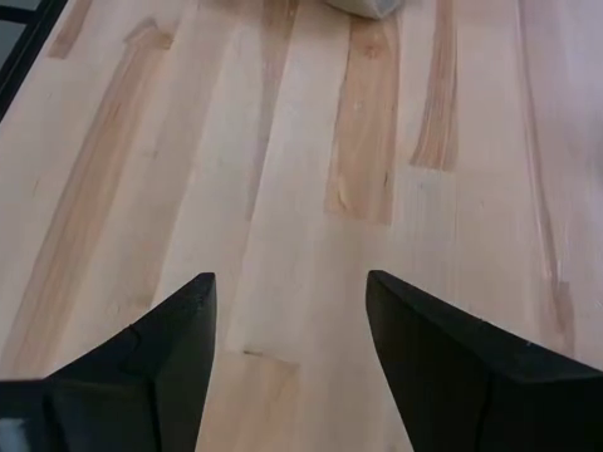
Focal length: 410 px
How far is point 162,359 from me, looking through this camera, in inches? 2.5
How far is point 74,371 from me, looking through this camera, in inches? 2.3
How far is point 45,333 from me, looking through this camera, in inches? 8.4
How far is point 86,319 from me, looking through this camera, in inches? 8.7
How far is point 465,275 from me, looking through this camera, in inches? 10.2
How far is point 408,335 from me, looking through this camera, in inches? 3.3
